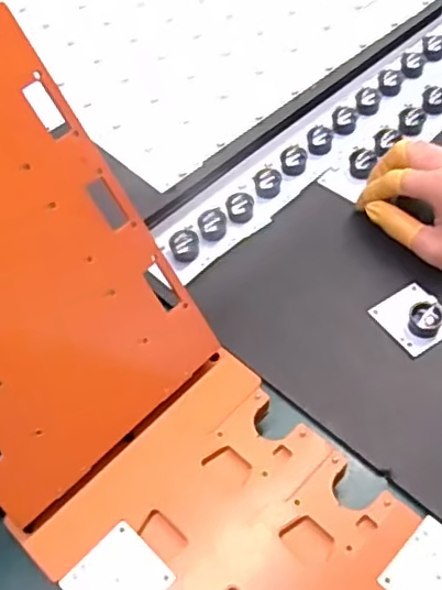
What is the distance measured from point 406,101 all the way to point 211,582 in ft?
1.437

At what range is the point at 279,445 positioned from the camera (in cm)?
39.3

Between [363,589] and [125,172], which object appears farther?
[125,172]

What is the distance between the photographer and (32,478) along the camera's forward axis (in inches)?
13.97

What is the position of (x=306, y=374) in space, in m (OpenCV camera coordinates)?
(0.057, 0.054, 0.444)

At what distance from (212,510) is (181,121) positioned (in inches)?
13.88

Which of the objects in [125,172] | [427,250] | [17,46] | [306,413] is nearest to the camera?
[17,46]

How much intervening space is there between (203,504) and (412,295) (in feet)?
0.713

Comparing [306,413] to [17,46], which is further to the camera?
[306,413]

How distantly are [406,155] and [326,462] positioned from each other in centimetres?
23.7

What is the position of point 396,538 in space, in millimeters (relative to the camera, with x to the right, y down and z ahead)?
(94, 131, 358)

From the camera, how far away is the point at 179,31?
2.201 feet

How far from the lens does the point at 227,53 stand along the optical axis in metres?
0.639

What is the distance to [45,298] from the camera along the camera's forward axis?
1.170 ft

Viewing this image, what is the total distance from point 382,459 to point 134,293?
0.186m

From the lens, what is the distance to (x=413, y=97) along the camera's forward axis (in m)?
0.594

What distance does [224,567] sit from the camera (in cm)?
35.3

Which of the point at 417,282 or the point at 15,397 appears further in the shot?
the point at 417,282

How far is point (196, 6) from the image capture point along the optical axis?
69.3 centimetres

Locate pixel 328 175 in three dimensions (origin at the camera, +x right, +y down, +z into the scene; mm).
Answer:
(88, -99, 549)

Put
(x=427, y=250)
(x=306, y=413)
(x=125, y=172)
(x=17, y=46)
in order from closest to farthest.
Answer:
1. (x=17, y=46)
2. (x=306, y=413)
3. (x=427, y=250)
4. (x=125, y=172)

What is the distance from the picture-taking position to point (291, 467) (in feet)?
1.263

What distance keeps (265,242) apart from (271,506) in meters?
0.214
